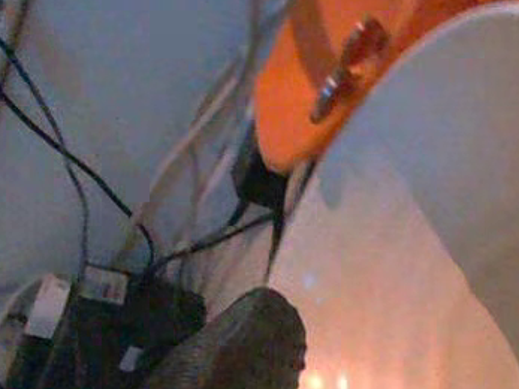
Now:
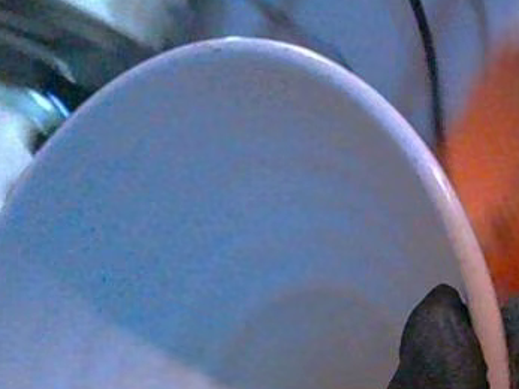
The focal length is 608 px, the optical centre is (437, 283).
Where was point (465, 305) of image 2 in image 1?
on the gripper
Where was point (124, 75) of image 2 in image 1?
out of view
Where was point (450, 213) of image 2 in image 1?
moved
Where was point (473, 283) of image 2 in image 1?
moved
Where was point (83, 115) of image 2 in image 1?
out of view
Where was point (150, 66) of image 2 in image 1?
out of view
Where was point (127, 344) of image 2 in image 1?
out of view
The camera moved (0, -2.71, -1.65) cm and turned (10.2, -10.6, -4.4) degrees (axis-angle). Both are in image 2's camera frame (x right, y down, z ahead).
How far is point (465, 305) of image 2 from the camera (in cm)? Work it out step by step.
Same point in image 1: it moves with the camera, so can't triangulate
Estimated depth ≈ 8.2 cm
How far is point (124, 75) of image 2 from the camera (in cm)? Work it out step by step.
Same point in image 1: out of view, so can't triangulate
Estimated depth ≈ 12.2 cm
